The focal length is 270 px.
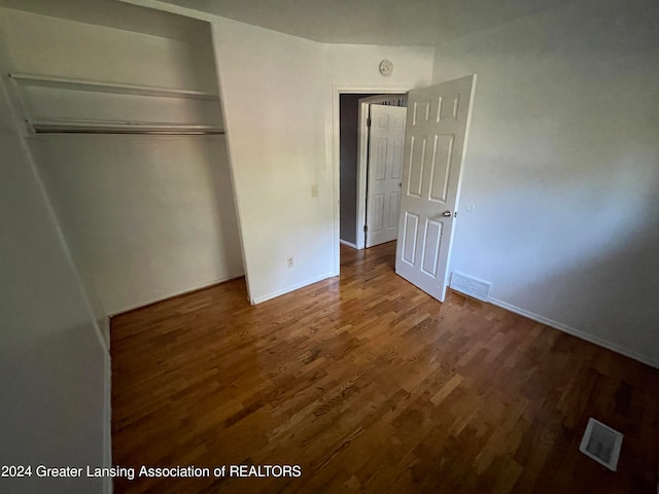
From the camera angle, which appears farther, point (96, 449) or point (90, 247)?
point (90, 247)

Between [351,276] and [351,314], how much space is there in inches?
30.2

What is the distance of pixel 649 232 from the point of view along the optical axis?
1743 mm

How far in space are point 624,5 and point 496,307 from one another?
7.35 feet

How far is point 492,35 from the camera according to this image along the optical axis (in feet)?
7.06

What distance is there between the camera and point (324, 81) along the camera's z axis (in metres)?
2.48

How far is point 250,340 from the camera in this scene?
218 centimetres

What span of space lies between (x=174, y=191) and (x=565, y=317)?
3590 millimetres

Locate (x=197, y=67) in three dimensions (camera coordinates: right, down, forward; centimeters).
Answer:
(-117, -159, 238)

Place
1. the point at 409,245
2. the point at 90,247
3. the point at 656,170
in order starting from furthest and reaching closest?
the point at 409,245, the point at 90,247, the point at 656,170

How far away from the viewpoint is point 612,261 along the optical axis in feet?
6.26

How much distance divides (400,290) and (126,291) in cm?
268

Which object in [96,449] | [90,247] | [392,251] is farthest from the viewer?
[392,251]

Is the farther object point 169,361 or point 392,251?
point 392,251

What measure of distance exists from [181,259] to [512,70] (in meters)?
3.38

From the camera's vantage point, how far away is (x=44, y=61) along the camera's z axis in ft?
6.01

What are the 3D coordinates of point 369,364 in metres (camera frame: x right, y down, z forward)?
(0.28, 0.84, 1.92)

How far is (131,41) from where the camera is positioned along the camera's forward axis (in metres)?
2.07

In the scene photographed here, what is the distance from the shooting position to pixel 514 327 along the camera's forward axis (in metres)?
2.28

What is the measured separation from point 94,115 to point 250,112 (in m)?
1.17

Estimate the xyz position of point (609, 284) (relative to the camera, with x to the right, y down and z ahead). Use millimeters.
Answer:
(2028, 273, 1949)

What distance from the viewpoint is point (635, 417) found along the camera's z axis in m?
1.53
